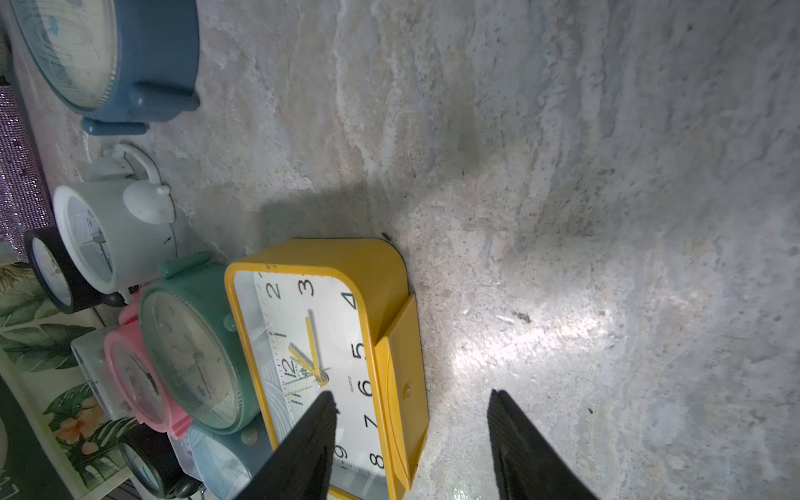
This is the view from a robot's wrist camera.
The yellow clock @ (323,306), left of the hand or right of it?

Left.

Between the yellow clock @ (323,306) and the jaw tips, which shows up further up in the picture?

The yellow clock @ (323,306).

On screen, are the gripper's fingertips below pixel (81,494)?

No.

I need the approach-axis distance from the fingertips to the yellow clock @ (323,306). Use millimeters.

About 57 millimeters.

